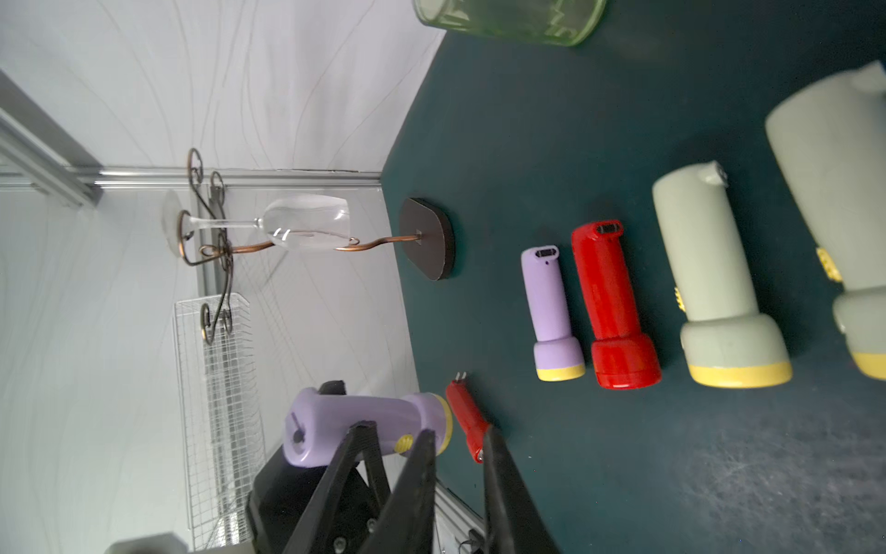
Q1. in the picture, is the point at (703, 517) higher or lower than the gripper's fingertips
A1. Lower

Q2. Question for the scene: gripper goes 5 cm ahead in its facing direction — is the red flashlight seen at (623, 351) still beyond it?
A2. Yes

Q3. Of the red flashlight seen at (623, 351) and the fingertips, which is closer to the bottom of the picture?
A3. The fingertips

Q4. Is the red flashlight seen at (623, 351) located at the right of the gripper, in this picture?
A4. Yes

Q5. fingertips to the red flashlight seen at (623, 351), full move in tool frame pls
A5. Right by 12.4 cm; down by 6.3 cm; forward by 11.9 cm

